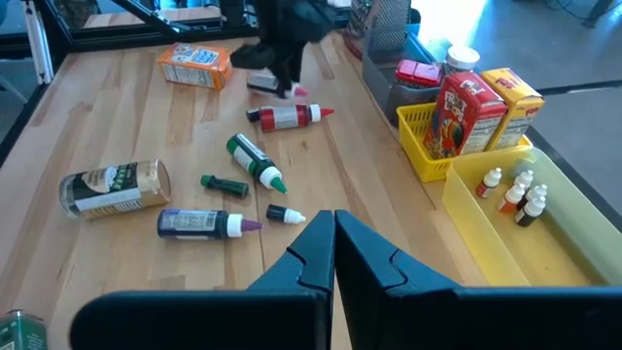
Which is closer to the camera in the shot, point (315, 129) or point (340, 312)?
point (340, 312)

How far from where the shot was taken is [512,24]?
258.0 centimetres

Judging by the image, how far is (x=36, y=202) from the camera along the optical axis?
41.8 centimetres

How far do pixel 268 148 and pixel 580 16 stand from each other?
3.43m

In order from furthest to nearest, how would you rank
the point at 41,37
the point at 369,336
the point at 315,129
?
the point at 41,37 → the point at 315,129 → the point at 369,336

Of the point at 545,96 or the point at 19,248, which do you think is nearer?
the point at 19,248

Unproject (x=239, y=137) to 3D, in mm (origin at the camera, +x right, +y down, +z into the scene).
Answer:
(-99, -50, 450)

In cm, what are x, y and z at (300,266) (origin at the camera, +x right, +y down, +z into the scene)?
(-0.2, 2.0, 6.7)

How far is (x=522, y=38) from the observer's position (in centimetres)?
243.1

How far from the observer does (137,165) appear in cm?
39.0

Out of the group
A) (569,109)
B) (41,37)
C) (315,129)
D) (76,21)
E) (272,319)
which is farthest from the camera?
(569,109)

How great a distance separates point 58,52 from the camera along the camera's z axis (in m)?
0.65

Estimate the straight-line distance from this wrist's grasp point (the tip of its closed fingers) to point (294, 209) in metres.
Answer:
0.31

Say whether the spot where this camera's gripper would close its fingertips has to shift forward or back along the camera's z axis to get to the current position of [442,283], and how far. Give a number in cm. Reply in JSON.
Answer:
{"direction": "back", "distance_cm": 4.9}

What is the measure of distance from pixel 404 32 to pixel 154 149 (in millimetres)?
494

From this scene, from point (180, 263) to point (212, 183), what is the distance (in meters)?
0.11

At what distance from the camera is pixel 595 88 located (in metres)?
1.99

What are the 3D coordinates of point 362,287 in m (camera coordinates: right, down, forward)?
(0.013, 0.027, 0.074)

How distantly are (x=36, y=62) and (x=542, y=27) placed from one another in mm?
3253

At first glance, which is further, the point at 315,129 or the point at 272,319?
the point at 315,129

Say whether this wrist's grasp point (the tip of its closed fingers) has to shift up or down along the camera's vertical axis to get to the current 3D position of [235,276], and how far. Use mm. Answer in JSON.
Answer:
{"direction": "down", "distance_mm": 98}

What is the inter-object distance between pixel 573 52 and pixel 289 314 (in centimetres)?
310.4

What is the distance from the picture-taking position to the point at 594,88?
6.529ft

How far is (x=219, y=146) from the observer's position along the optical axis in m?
0.49

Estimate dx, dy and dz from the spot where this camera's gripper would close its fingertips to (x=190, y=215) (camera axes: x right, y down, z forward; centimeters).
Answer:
(-14.9, 3.1, 25.9)

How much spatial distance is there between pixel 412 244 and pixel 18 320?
0.41 metres

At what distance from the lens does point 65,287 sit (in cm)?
34.4
